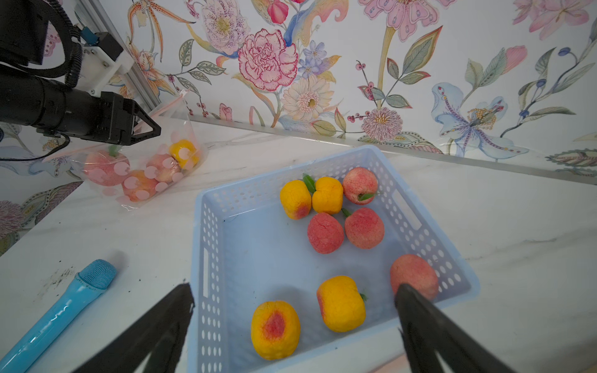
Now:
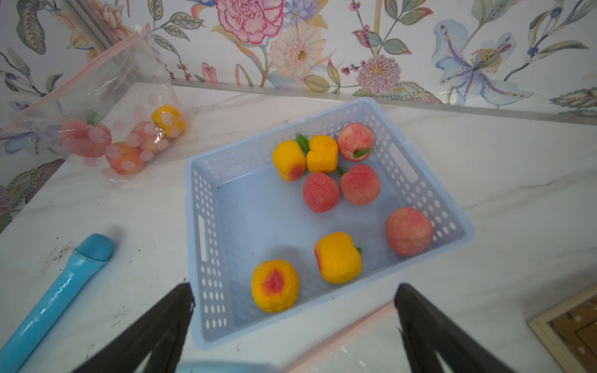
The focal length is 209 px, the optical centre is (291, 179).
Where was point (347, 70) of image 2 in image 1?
[353, 118]
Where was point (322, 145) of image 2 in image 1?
[328, 187]
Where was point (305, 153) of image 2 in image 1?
[311, 193]
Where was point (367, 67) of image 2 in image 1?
[371, 117]
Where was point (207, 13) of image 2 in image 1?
[230, 63]
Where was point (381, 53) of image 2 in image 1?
[384, 106]
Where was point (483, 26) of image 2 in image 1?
[477, 89]
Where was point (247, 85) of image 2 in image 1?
[259, 125]
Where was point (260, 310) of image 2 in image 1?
[258, 356]
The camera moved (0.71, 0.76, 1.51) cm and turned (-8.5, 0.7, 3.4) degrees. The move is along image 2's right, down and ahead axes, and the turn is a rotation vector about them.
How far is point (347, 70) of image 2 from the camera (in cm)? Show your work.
Same point in image 1: (353, 118)
Lens distortion: small, but non-square pixels can throw off triangulation
Estimated depth ≈ 47.2 cm
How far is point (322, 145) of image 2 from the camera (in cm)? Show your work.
Same point in image 1: (328, 187)
Lens distortion: small
Corrected for the turn = (328, 187) rotated by (8.5, -0.7, -3.4) degrees = (325, 154)
Parallax in y = 154 − 145 = 9 px, too small to triangulate
Estimated depth ≈ 35.2 cm
